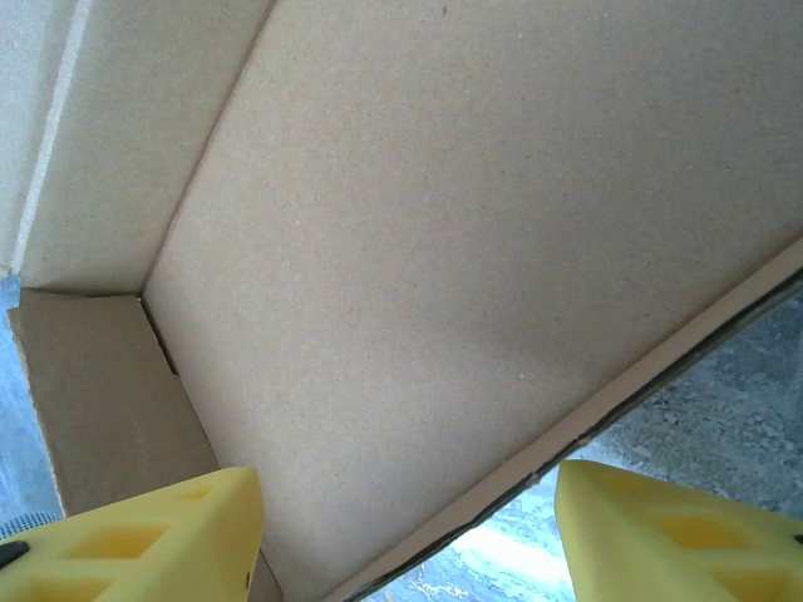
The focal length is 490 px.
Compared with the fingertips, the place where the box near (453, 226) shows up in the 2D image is higher.
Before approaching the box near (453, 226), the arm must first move 12 millimeters right and 35 millimeters up.
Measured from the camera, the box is 126 millimeters away.
